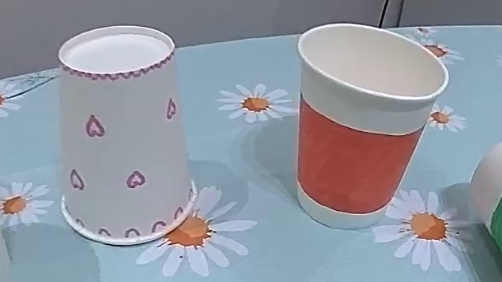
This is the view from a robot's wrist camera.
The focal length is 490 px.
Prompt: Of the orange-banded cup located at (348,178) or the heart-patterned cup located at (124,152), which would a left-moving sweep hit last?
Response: The heart-patterned cup.

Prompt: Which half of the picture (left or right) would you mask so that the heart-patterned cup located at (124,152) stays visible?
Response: Right.

